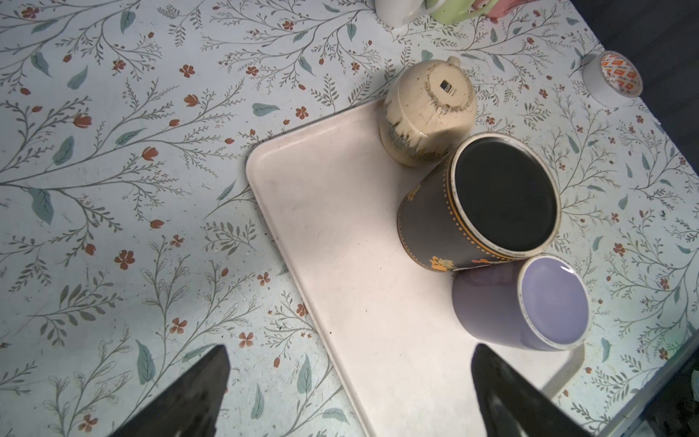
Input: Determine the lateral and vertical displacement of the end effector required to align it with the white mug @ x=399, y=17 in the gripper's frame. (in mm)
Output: The alignment correction needed for the white mug @ x=399, y=17 in the gripper frame is 74 millimeters right and 172 millimeters up.
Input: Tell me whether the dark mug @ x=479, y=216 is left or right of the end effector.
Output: My answer: right.
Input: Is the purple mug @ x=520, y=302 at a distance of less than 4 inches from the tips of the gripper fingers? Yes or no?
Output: no
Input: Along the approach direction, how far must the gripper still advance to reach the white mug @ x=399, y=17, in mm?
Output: Looks like 383 millimeters.
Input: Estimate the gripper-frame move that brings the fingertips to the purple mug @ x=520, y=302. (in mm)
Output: Shift 141 millimeters right, 61 millimeters down and 88 millimeters forward.
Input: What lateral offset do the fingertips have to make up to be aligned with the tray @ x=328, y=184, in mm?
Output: I'd say 24 millimeters left.
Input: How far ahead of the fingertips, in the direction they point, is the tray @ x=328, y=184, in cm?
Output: Around 21.4 centimeters to go.
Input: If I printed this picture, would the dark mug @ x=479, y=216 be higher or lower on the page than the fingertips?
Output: In the picture, the dark mug @ x=479, y=216 appears higher than the fingertips.
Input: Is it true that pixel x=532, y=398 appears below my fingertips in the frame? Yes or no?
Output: Yes.
